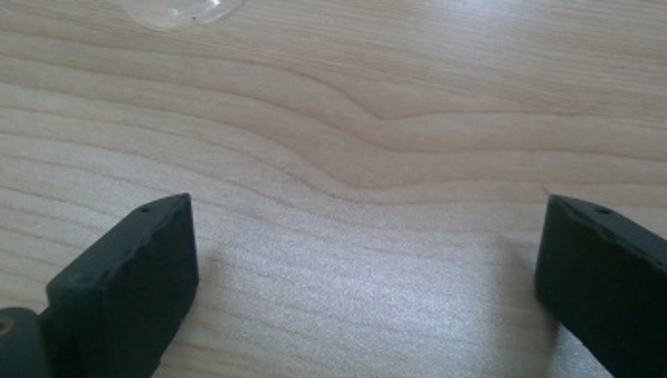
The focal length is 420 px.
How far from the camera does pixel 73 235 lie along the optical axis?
0.11 metres

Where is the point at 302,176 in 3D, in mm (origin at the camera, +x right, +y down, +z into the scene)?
(-9, -3, 116)

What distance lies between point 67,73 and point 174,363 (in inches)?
3.95

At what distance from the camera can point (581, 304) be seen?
0.250 ft

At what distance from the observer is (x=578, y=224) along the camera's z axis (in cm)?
7.6

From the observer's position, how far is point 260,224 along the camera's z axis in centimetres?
10.9

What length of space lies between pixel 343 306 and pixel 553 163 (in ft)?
0.24

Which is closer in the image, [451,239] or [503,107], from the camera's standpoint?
[451,239]

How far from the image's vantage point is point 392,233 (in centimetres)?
10.8

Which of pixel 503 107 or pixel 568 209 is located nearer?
pixel 568 209

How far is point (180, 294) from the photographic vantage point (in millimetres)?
82

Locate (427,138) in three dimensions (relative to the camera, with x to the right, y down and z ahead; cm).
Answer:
(2.7, -1.5, 12.2)

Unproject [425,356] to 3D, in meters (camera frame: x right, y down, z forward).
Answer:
(0.021, 0.038, 0.094)

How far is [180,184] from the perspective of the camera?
0.11 m

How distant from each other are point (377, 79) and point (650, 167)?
8.3 centimetres

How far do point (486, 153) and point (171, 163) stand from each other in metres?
0.09

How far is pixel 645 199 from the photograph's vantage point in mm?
114

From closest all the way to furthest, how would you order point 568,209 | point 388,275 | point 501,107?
point 568,209 → point 388,275 → point 501,107

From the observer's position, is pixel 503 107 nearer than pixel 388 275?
No

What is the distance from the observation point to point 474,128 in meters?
0.12

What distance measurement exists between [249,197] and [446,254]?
5.4cm

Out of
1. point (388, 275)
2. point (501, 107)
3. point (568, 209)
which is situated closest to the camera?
point (568, 209)

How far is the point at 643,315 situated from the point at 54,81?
162 mm
